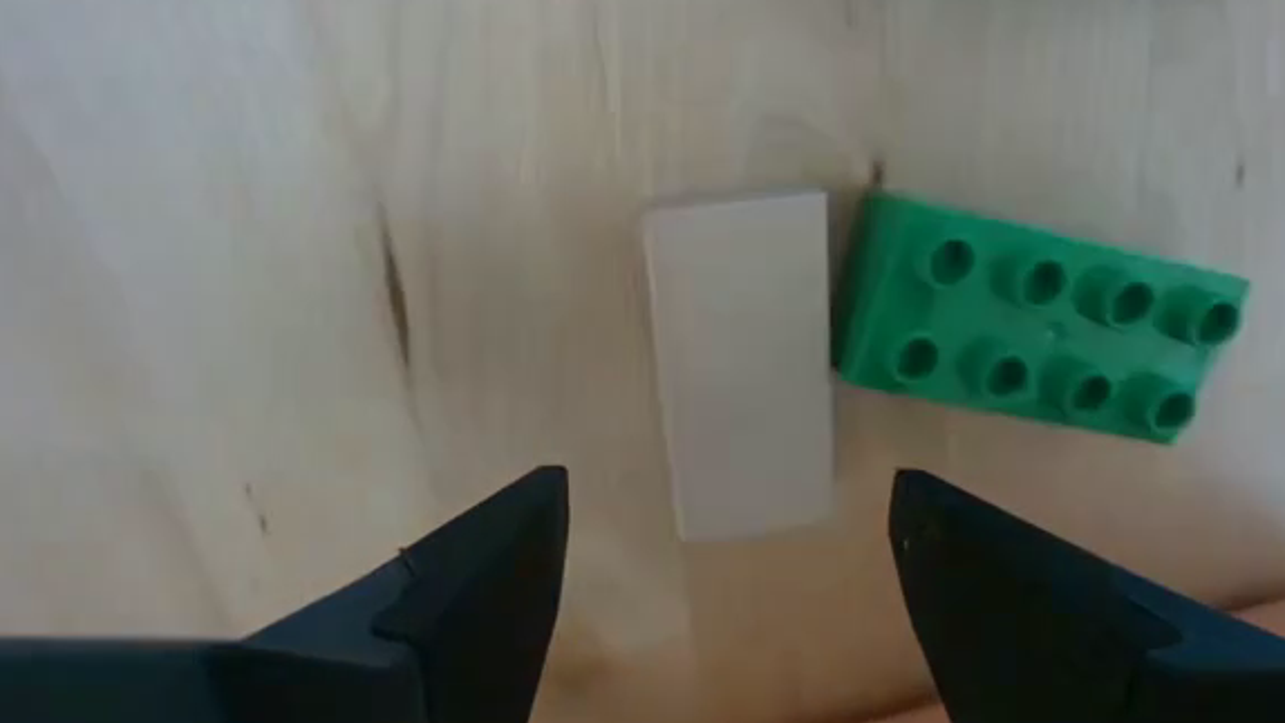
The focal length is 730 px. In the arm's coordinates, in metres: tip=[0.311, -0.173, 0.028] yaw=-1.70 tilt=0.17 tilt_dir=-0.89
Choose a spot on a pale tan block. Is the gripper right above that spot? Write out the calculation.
Pale tan block: pixel (739, 365)
Spot straight below the gripper: (681, 404)
Offset right in the image ≈ 0.013 m
Offset up in the image ≈ 0.009 m
Image right, in the arm's axes = (cos(yaw), sin(yaw)) = (cos(-1.70), sin(-1.70)) = (-0.129, -0.992)
Image up, in the arm's axes = (-sin(yaw), cos(yaw)) = (0.992, -0.129)
Move = offset right · image right + offset up · image up = 0.013 · (-0.129, -0.992) + 0.009 · (0.992, -0.129) = (0.007, -0.014) m
Target = tip + move = (0.311, -0.173) + (0.007, -0.014) = (0.318, -0.187) m
Length of the move = √(0.007² + (-0.014)²) = 0.016 m
Lined up (within 0.02 m)? 0.016 < 0.02, so yes
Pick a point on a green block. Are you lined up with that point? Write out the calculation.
Green block: pixel (1042, 318)
Spot straight below the gripper: (681, 404)
Offset right in the image ≈ 0.074 m
Offset up in the image ≈ 0.021 m
Image right, in the arm's axes = (cos(yaw), sin(yaw)) = (cos(-1.70), sin(-1.70)) = (-0.129, -0.992)
Image up, in the arm's axes = (-sin(yaw), cos(yaw)) = (0.992, -0.129)
Move = offset right · image right + offset up · image up = 0.074 · (-0.129, -0.992) + 0.021 · (0.992, -0.129) = (0.011, -0.076) m
Target = tip + move = (0.311, -0.173) + (0.011, -0.076) = (0.322, -0.249) m
Length of the move = √(0.011² + (-0.076)²) = 0.077 m
Lined up (within 0.02 m)? 0.077 ≥ 0.02, so no
